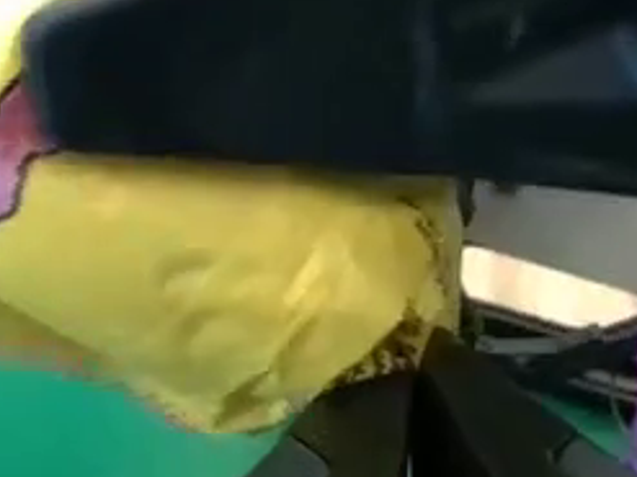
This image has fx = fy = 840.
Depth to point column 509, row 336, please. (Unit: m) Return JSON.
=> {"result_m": 0.668}
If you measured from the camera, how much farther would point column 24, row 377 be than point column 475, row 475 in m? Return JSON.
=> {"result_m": 0.460}
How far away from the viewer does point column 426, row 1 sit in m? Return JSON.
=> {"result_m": 0.078}
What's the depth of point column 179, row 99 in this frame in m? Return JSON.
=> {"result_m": 0.077}
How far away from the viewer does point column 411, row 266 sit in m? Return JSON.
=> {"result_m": 0.097}
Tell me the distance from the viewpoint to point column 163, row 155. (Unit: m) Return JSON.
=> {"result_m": 0.084}
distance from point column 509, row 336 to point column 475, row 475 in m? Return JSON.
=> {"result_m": 0.616}
